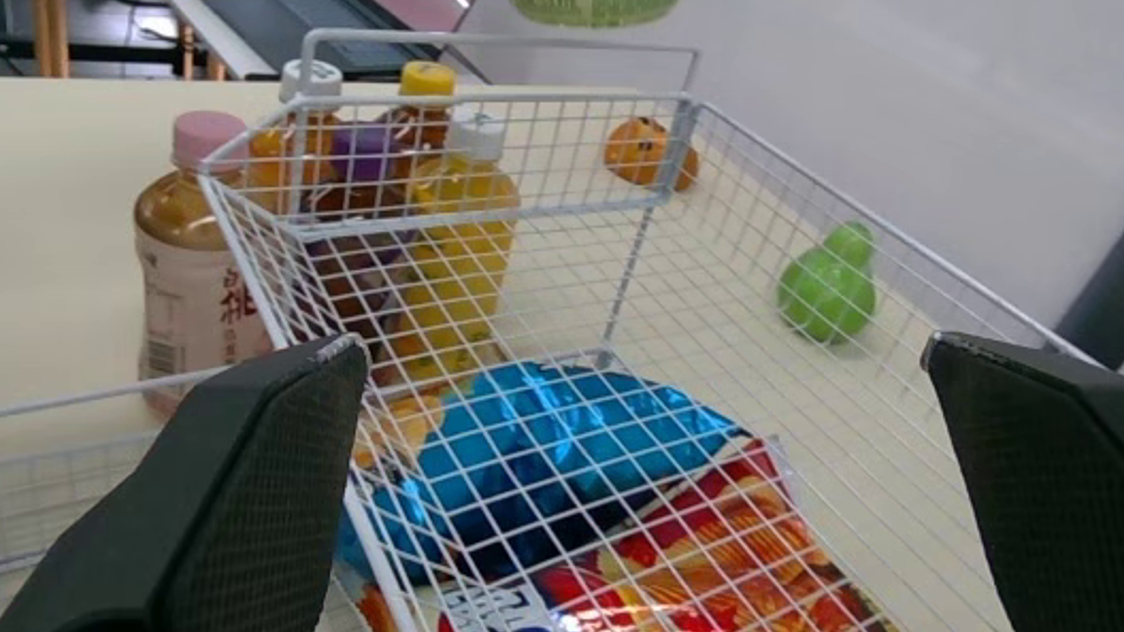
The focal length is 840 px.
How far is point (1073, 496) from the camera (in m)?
0.075
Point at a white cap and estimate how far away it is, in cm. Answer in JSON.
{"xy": [473, 130], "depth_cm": 40.4}
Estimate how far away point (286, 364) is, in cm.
8.3
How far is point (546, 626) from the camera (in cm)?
26.7
